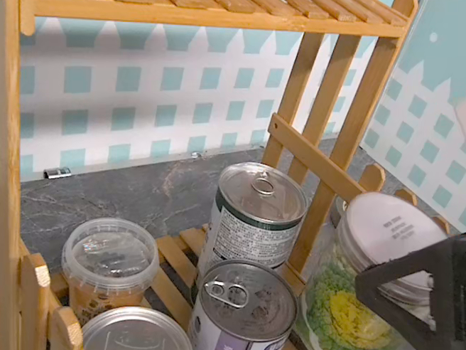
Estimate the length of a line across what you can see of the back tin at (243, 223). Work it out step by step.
Real size ≈ 6.9 cm
Edges: (211, 215), (295, 236)
Size in pixels = √((295 − 211)² + (236 − 215)²) = 87 px
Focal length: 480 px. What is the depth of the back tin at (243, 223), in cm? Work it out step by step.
Distance from the camera = focal length × real size ÷ size in pixels = 480 × 6.9 ÷ 87 = 38.1 cm
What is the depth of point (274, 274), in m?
0.375
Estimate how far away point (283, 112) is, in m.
0.479
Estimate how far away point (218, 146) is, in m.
0.744
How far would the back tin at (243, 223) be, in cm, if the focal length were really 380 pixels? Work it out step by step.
Distance from the camera = focal length × real size ÷ size in pixels = 380 × 6.9 ÷ 87 = 30.1 cm
